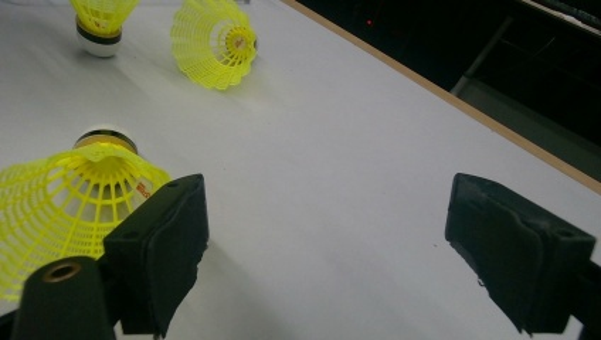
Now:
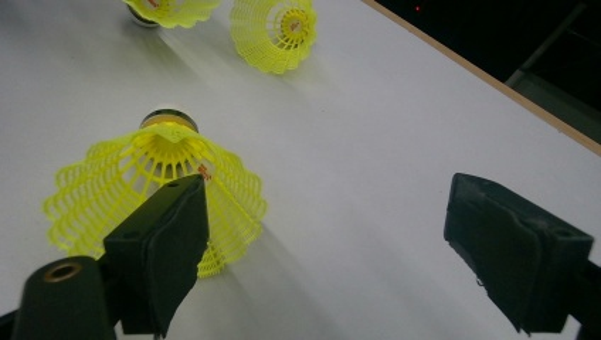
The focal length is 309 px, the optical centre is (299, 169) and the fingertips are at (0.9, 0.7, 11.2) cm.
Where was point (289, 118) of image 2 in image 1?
[234, 132]
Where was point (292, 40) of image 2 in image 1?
[237, 56]
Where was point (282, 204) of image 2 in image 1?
[229, 217]
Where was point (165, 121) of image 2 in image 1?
[99, 141]
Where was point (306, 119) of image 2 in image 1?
[251, 132]
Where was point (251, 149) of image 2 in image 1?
[195, 165]
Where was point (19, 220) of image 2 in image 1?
out of view
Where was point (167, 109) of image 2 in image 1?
[102, 130]
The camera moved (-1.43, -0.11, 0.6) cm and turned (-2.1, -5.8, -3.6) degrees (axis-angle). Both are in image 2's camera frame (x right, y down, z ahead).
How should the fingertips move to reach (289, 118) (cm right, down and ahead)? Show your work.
Same point in image 1: (234, 132)
Lens distortion: small
With the camera's turn undone = (234, 132) rotated by (2.1, 5.8, 3.6) degrees = (269, 118)
Disparity in x = 269 - 289 = -20 px
Pixels from centre = 269 - 299 = -30 px
Depth = (focal length * move right - pixels from centre * move ahead) / disparity = (309 * (-1.43) - (-30) * 0.6) / (-20) = (-441.87 - (-18)) / (-20) = -423.87 / (-20) = 21.2 cm
Right of the camera = (x - centre x) * depth / focal length = (289 - 299) * 21.2 / 309 = -0.7 cm
Down from the camera = (y - centre y) * depth / focal length = (118 - 169) * 21.2 / 309 = -3.5 cm
Offset = (right, down, depth) - fingertips = (-0.7, -3.5, 21.2) - (0.9, 0.7, 11.2) = (-1.6, -4.2, 10.0) cm
If I closed now, would that point be between the fingertips? no
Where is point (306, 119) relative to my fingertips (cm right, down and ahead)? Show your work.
Same point in image 1: (251, 132)
Lens distortion: small
With the camera's turn undone = (251, 132) rotated by (2.1, 5.8, 3.6) degrees = (285, 119)
Disparity in x = 285 - 306 = -21 px
Pixels from centre = 285 - 299 = -14 px
Depth = (focal length * move right - pixels from centre * move ahead) / disparity = (309 * (-1.43) - (-14) * 0.6) / (-21) = (-441.87 - (-8.4)) / (-21) = -433.47 / (-21) = 20.6 cm
Right of the camera = (x - centre x) * depth / focal length = (306 - 299) * 20.6 / 309 = 0.5 cm
Down from the camera = (y - centre y) * depth / focal length = (119 - 169) * 20.6 / 309 = -3.3 cm
Offset = (right, down, depth) - fingertips = (0.5, -3.3, 20.6) - (0.9, 0.7, 11.2) = (-0.4, -4.0, 9.4) cm
If I closed now, would that point be between the fingertips? no
